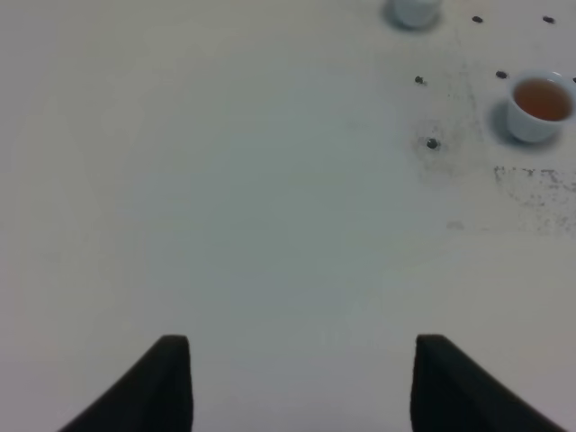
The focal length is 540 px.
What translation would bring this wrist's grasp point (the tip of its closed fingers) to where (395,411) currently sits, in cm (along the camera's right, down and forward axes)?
(5.9, 8.7, 21.0)

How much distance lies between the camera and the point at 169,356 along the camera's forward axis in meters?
0.106

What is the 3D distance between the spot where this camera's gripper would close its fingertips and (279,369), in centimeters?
23.1

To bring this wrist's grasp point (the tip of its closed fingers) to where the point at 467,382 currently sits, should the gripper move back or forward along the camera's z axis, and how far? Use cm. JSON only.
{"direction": "back", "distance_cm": 2.8}

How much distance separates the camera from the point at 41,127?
1.463ft

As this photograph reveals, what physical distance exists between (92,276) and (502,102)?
0.368m

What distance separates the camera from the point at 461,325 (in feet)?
1.207

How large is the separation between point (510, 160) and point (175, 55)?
30.6cm

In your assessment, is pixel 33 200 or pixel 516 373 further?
pixel 33 200

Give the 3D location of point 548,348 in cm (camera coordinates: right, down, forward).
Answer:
(16.8, 8.5, 36.2)

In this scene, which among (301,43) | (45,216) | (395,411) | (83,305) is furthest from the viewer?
(301,43)

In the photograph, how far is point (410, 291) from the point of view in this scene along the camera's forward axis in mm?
380

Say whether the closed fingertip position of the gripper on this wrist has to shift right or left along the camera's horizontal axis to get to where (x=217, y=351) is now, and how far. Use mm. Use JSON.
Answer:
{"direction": "left", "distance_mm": 52}

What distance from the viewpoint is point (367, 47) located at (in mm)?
517

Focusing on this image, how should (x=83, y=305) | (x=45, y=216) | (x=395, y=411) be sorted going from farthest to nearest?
(x=45, y=216) > (x=83, y=305) > (x=395, y=411)

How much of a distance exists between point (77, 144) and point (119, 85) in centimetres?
7.1

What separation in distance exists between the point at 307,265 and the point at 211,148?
13.0cm

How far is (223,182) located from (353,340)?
157 mm

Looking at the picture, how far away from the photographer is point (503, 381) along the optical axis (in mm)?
348

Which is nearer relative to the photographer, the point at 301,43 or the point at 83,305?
the point at 83,305

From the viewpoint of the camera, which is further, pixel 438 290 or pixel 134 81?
pixel 134 81

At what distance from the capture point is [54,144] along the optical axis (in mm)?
437

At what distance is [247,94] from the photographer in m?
0.477

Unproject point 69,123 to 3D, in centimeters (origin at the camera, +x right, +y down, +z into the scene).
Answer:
(-18.2, -7.8, 44.9)

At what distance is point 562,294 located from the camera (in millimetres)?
384

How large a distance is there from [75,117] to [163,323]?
0.202 metres

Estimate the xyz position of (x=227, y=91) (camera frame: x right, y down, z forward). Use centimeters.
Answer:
(-5.7, -11.2, 47.7)
